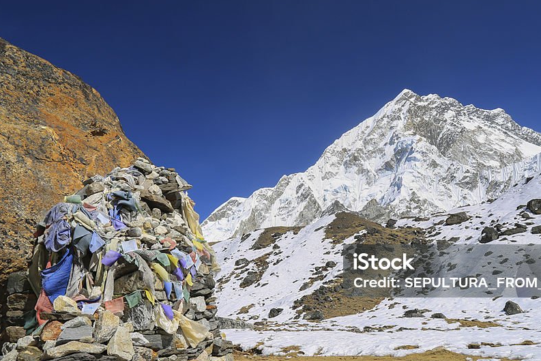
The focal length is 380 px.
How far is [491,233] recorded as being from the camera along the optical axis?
138 feet

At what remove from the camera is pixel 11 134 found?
956 centimetres

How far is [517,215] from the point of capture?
46.4 m

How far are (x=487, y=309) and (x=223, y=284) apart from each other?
35.1m

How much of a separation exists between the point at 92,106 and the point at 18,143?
13.4 ft

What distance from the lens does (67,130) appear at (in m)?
11.5

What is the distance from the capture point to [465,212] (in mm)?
55700

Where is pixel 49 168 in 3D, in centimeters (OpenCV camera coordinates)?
(-578, -29, 993)

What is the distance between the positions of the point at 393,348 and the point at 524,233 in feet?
104

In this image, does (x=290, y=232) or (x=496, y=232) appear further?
(x=290, y=232)

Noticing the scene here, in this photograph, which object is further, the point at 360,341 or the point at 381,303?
the point at 381,303

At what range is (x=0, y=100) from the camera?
10.3m

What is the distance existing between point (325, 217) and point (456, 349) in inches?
2038

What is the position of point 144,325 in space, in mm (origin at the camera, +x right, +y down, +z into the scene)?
(-2542, 2940, 7560)

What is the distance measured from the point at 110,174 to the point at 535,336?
20.6 metres

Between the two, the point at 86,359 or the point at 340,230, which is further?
the point at 340,230

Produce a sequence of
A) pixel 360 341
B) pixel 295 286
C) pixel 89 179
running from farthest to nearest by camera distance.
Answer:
pixel 295 286, pixel 360 341, pixel 89 179

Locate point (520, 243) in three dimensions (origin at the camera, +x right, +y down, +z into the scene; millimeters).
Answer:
(25731, 6485, 38140)

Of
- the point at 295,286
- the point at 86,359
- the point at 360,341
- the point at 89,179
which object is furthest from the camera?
the point at 295,286

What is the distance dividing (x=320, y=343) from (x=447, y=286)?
22547mm

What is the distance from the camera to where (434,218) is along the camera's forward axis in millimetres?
58357

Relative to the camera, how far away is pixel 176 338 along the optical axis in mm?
8142

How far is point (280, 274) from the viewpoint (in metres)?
51.1
